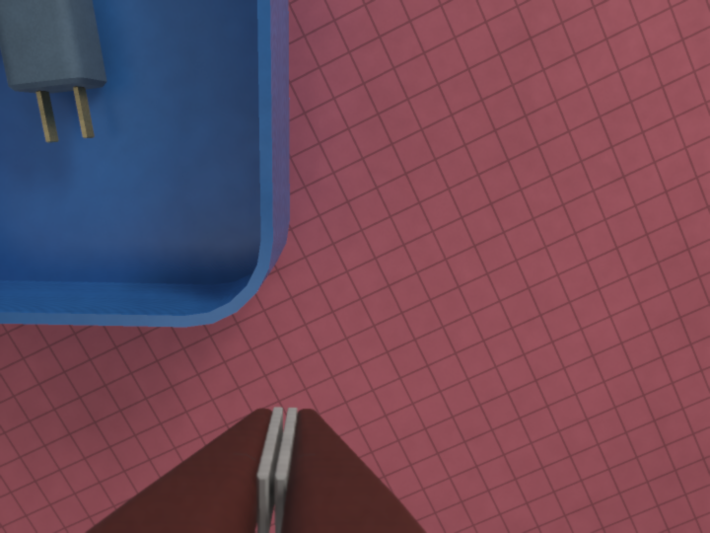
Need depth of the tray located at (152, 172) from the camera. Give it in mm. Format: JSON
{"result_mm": 242}
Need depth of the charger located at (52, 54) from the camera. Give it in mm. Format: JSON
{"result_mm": 208}
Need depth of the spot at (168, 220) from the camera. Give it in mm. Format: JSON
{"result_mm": 245}
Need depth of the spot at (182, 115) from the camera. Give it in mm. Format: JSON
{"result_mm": 237}
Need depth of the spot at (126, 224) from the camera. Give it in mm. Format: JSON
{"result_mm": 246}
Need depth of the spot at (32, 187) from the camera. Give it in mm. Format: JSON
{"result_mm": 244}
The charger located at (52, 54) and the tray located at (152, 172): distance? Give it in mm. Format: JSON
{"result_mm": 51}
